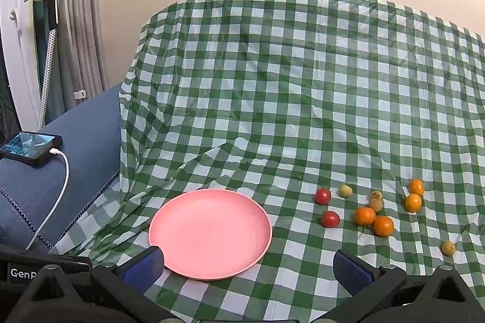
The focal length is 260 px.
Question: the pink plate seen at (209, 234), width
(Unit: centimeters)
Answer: 20.0 centimeters

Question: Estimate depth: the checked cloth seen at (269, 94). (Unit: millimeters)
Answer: 658 millimeters

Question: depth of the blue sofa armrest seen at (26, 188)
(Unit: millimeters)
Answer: 292 millimeters

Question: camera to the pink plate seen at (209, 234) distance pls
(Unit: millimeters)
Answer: 432 millimeters

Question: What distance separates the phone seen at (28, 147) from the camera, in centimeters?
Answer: 32.7 centimeters

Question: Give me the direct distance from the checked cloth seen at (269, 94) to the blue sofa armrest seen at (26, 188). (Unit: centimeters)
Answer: 59.6 centimeters

